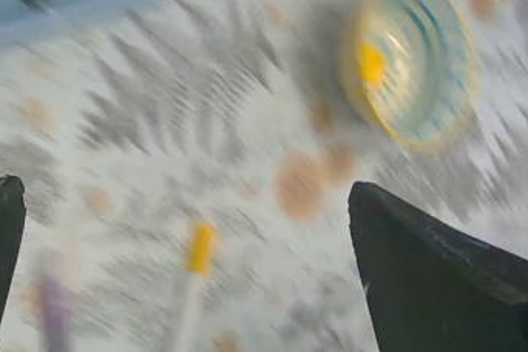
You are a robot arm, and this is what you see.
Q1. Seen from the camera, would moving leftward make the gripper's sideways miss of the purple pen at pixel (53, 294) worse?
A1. No

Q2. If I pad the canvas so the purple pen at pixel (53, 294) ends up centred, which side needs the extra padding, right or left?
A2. Left

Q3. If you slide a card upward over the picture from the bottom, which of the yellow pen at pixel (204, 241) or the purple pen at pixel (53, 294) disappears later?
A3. The yellow pen

